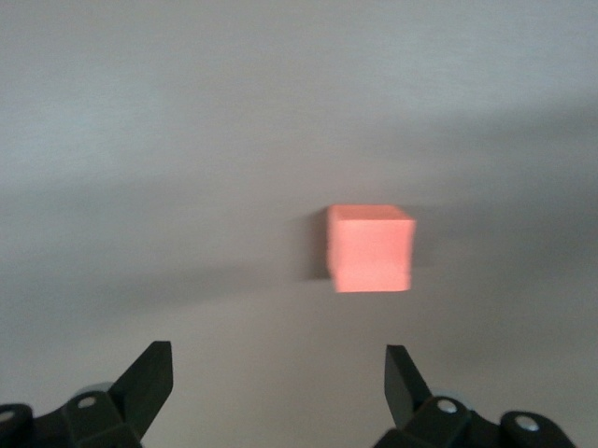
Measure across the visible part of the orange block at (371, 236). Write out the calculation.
Actual size: about 7.6 cm
Opposite edges: (371, 205), (371, 291)
Size in pixels = 291 - 205 = 86 px
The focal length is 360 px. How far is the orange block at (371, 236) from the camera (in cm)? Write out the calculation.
Depth = focal length * actual size / size in pixels = 360 * 7.6 / 86 = 31.8 cm
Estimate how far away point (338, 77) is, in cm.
31.2
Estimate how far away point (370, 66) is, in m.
0.31
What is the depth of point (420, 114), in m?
0.32
